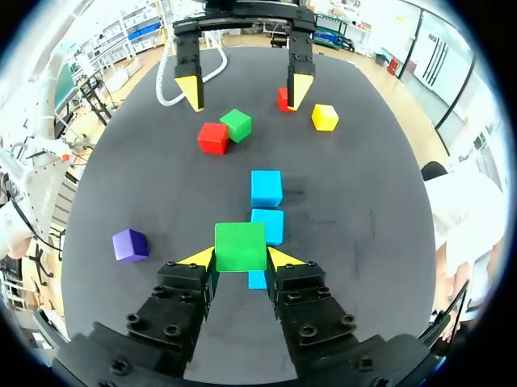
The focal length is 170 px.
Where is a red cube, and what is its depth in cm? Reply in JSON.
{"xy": [214, 137], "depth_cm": 19.8}
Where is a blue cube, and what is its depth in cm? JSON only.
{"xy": [266, 181], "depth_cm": 17.0}
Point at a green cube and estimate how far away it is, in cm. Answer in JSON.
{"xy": [239, 241], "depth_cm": 9.5}
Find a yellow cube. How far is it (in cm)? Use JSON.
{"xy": [325, 118], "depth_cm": 21.6}
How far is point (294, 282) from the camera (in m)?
0.07
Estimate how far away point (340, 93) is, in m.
0.29
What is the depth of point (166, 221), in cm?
18.3
